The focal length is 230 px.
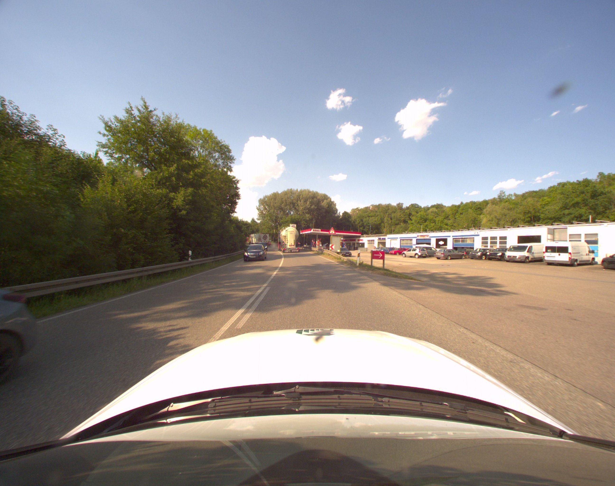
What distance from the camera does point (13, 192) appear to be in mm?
6481

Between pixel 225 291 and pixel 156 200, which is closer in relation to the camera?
pixel 225 291

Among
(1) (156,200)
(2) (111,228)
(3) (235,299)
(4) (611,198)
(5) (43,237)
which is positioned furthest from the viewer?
(4) (611,198)

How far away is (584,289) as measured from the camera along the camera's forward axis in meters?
10.9

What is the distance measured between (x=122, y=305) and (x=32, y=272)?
3478mm

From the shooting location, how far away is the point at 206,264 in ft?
53.8

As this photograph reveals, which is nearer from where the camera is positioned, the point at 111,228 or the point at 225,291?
the point at 225,291

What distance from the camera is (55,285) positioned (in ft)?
10.5

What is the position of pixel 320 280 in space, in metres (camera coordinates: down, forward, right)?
(1.56, 9.41, 0.37)

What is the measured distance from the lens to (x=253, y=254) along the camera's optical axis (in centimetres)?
2061

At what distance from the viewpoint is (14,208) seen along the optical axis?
5893 mm

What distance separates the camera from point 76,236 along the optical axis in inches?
334

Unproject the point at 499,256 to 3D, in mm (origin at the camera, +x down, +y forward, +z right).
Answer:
(1782, 28440, 23229)

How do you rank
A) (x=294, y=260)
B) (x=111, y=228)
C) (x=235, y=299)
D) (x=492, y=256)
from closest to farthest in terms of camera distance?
(x=235, y=299) < (x=111, y=228) < (x=294, y=260) < (x=492, y=256)

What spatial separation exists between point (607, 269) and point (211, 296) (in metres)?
30.7

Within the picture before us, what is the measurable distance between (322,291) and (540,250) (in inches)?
1289

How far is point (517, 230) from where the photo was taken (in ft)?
102

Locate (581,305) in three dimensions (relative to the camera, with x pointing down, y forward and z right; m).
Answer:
(2.09, 7.70, 9.03)

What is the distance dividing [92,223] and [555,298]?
17.2 metres

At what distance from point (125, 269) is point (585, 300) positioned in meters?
18.0

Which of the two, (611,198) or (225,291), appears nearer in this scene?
(225,291)

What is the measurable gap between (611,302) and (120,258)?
19223 millimetres

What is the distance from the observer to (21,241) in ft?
20.7
